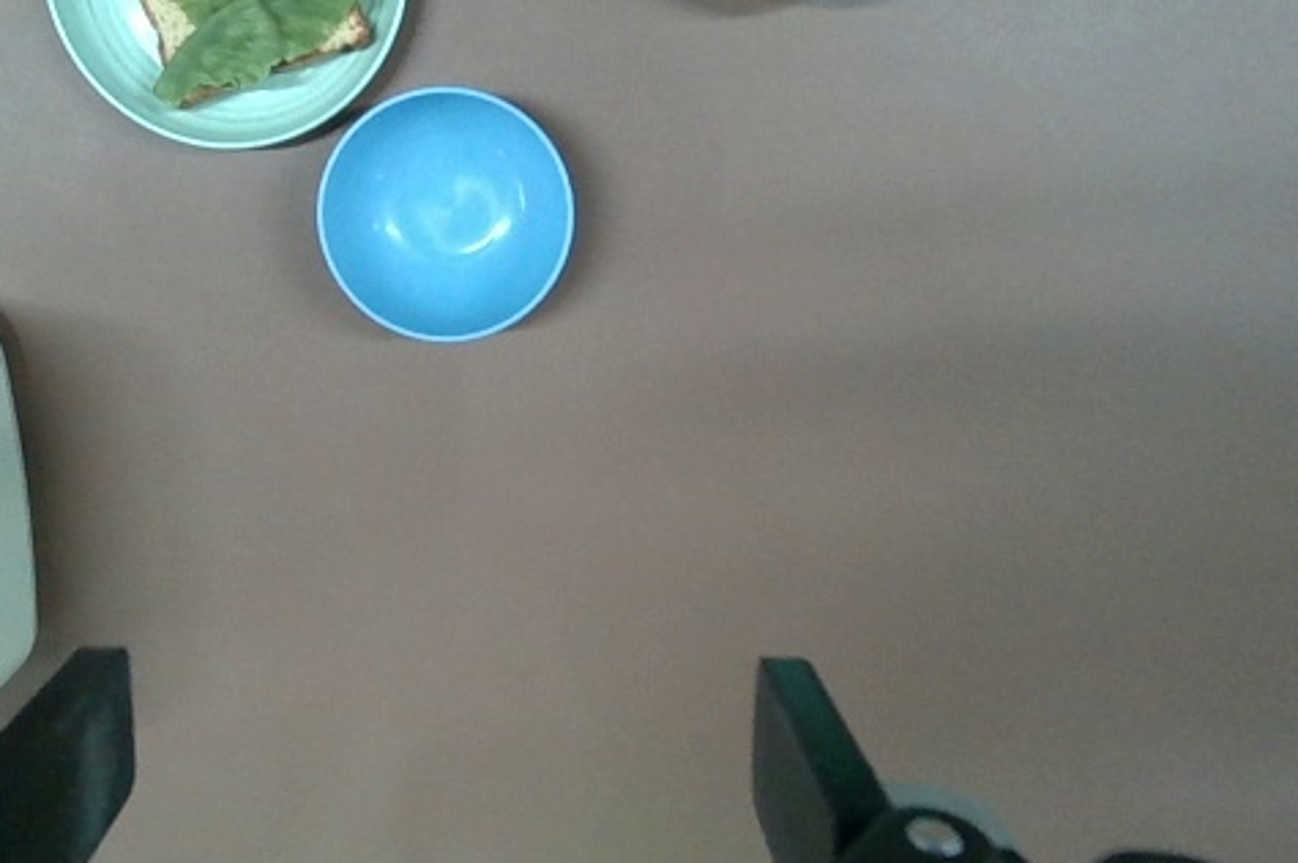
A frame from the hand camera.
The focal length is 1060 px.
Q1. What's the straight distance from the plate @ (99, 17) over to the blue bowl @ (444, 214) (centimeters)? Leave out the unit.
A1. 21.9

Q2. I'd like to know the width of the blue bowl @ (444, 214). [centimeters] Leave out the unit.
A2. 13.5

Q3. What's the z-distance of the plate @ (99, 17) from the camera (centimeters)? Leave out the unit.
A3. 58.3

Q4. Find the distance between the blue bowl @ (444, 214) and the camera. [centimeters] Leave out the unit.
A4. 60.1

